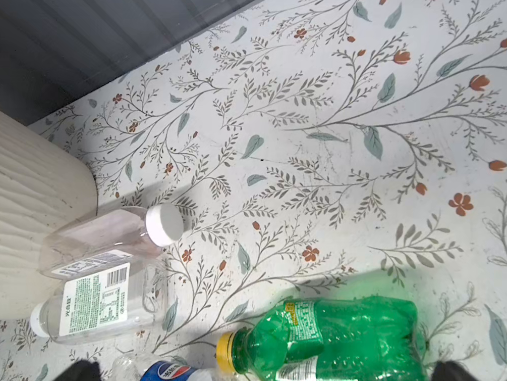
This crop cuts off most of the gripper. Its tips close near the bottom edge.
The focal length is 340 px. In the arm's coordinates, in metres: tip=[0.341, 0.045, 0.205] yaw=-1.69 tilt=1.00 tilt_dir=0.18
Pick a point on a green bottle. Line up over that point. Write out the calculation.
Green bottle: pixel (329, 351)
Going straight down, the gripper lands at: (367, 376)
Offset right in the image: about -0.025 m
Offset up in the image: about 0.014 m
Image right, in the arm's axes = (cos(yaw), sin(yaw)) = (cos(-1.69), sin(-1.69)) = (-0.119, -0.993)
Image up, in the arm's axes = (-sin(yaw), cos(yaw)) = (0.993, -0.119)
Move = offset right * image right + offset up * image up = -0.025 * (-0.119, -0.993) + 0.014 * (0.993, -0.119) = (0.017, 0.023) m
Goal = tip + move = (0.341, 0.045) + (0.017, 0.023) = (0.358, 0.068) m
Distance to move = sqrt(0.017^2 + 0.023^2) = 0.029 m
Lined up before moving (within 0.02 m)? 0.029 >= 0.02, so no
